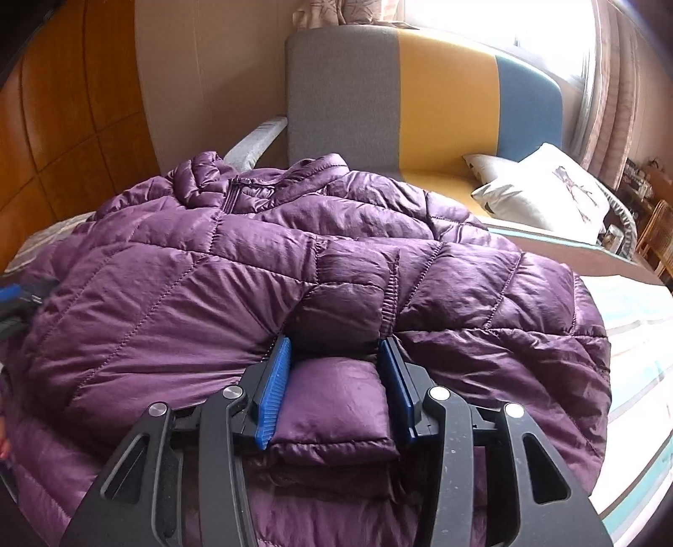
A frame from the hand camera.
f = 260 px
As the crow flies, the purple quilted puffer jacket seen at (253, 269) to the white cushion seen at (547, 189) is 682 millimetres.
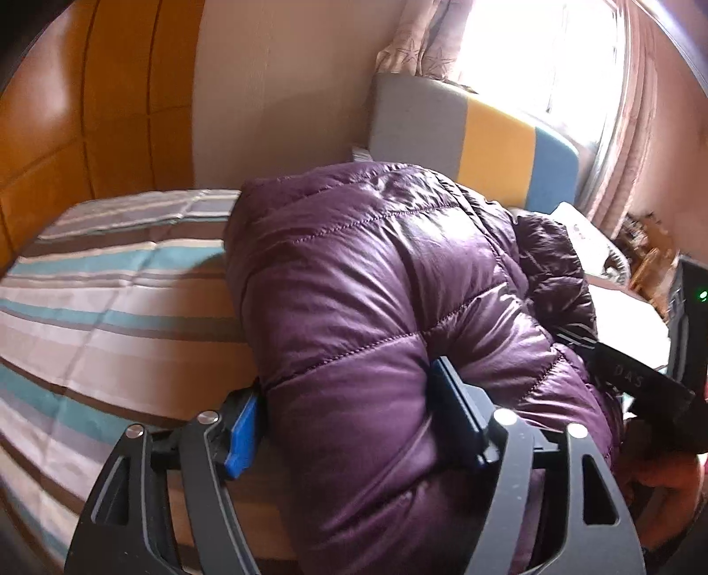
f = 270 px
As the crow flies, pixel (267, 121) to the padded headboard seen at (478, 146) is 1036 millimetres.
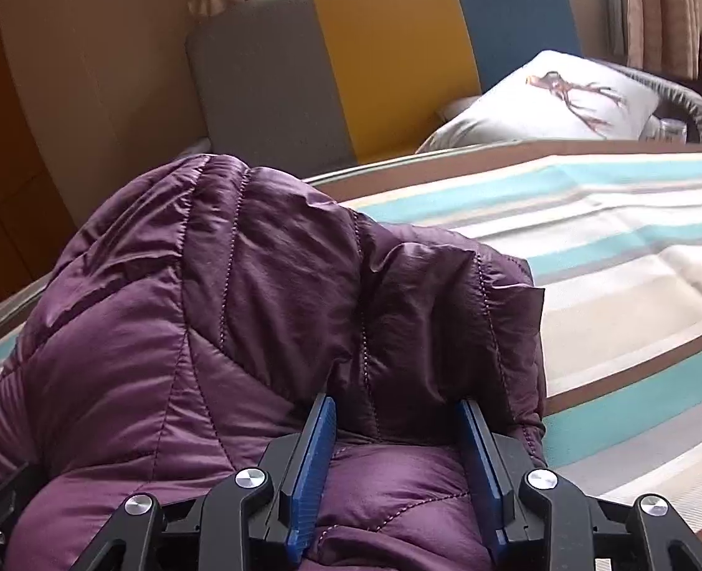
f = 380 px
As the crow flies, the white cushion seen at (554, 97) to pixel (378, 331) is 700 millimetres.
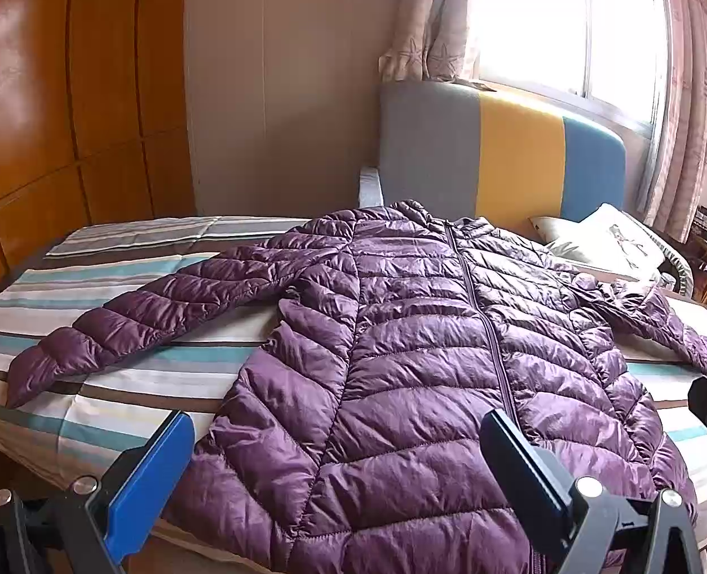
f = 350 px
As the crow flies, pixel (511, 89) to the striped cloth seen at (121, 369) is 1743 millimetres.
